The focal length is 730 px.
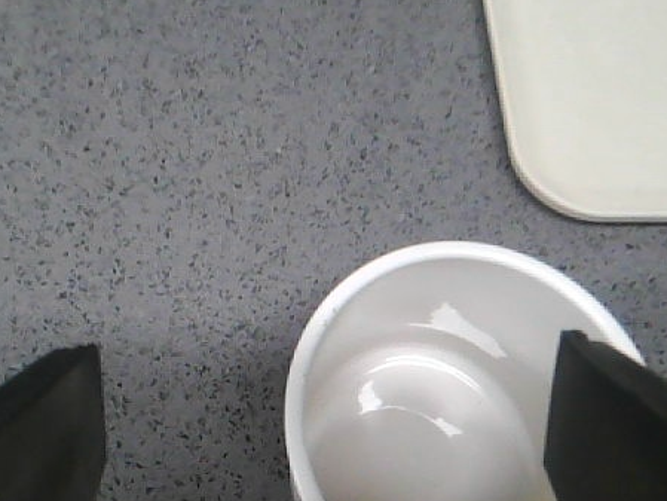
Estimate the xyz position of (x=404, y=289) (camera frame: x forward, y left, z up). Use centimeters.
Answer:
(21.6, -2.1, -1.1)

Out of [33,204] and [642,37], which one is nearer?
[33,204]

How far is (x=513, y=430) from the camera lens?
0.261m

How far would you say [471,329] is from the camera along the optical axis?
0.240m

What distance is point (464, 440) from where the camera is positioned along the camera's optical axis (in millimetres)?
264

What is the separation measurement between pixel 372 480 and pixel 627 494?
17.5 cm

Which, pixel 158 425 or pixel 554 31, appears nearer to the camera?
pixel 158 425

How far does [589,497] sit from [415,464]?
0.168 metres

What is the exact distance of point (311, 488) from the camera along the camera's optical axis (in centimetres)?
17.2

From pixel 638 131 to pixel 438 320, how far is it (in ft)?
0.500

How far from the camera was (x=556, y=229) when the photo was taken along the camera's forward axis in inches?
11.92

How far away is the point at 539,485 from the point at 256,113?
0.604 ft

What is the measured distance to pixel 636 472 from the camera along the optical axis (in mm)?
88

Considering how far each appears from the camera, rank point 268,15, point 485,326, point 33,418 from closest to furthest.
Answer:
1. point 33,418
2. point 485,326
3. point 268,15

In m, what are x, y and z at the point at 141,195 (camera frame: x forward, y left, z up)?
(0.294, 0.078, 0.022)

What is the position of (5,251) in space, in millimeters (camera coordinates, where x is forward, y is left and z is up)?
(280, 126, 0)

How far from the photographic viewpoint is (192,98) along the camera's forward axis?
12.41 inches

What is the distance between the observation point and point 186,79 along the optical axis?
1.047 ft

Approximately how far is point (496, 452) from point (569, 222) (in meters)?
0.102

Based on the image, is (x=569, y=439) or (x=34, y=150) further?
(x=34, y=150)

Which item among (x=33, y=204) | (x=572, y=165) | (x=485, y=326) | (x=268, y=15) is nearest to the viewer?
(x=485, y=326)

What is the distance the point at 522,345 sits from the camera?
9.15 inches

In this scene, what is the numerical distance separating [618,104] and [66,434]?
302mm
